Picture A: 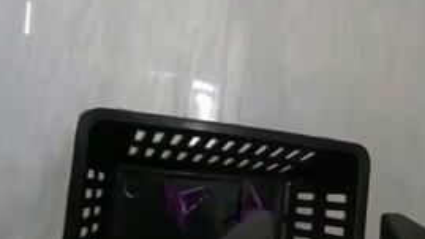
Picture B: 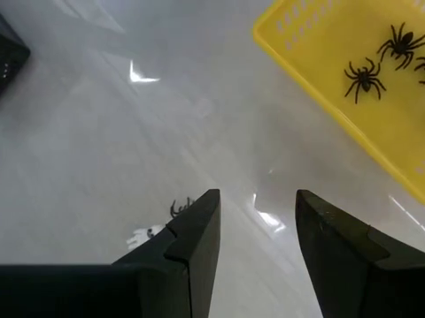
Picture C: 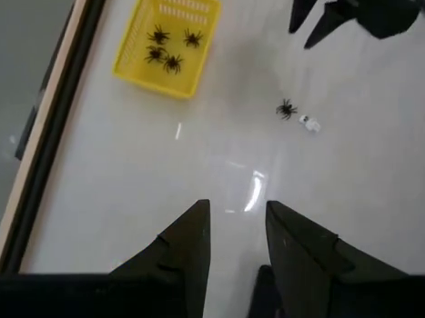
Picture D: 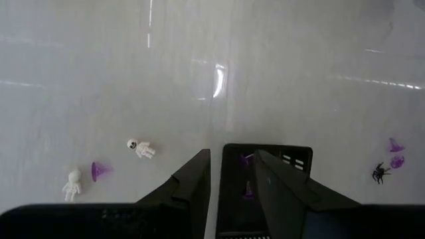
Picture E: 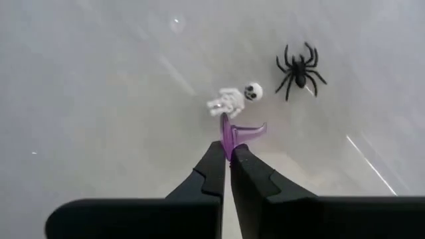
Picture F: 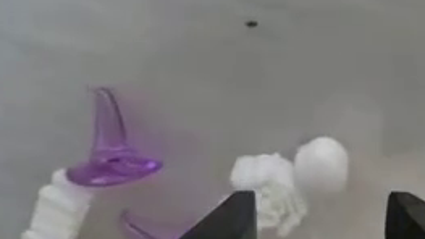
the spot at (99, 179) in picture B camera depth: 11.4 inches.
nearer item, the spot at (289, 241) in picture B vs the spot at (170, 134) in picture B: The spot at (289, 241) in picture B.
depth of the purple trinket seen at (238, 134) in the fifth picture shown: 5.6 inches.
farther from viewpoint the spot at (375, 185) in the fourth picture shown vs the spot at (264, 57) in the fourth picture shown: The spot at (375, 185) in the fourth picture shown.
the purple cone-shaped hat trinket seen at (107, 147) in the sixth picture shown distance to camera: 5.4 inches.
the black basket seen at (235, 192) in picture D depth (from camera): 11.8 inches.
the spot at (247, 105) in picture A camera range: 9.8 inches.
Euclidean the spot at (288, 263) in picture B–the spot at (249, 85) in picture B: 5.8 inches.
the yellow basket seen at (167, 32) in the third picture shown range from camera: 17.8 inches.
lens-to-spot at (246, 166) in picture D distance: 11.7 inches.
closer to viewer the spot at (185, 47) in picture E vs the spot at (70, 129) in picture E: The spot at (185, 47) in picture E.
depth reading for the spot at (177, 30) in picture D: 10.4 inches.
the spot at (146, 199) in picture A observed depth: 9.1 inches.
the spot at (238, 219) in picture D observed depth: 12.0 inches.
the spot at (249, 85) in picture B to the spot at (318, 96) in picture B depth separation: 2.9 inches.
